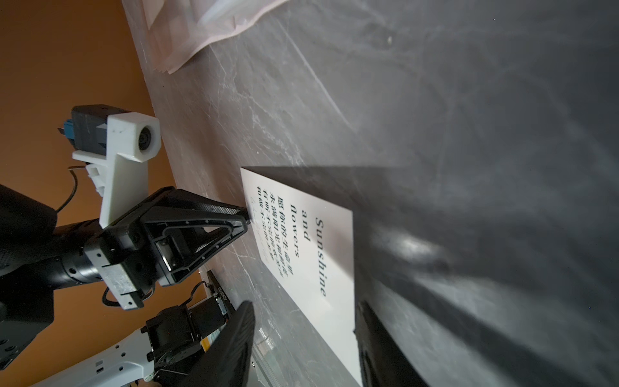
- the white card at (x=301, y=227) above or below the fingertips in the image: above
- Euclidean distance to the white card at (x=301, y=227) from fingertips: 6 cm
